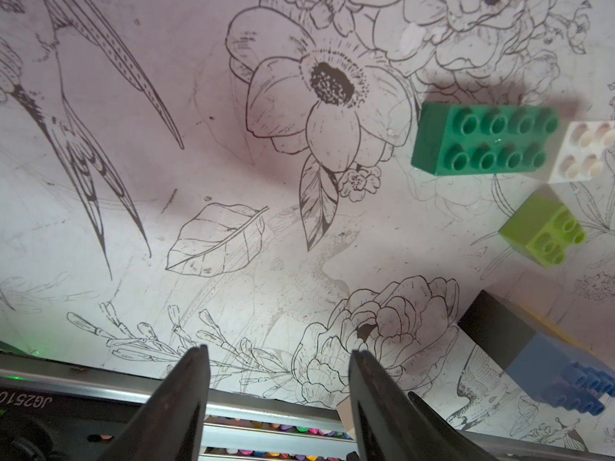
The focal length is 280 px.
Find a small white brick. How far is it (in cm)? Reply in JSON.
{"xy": [576, 146], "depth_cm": 14.9}
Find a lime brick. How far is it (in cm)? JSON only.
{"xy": [542, 229], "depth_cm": 17.1}
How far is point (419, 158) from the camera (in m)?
0.148
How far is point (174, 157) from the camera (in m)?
0.127
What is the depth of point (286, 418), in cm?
20.8
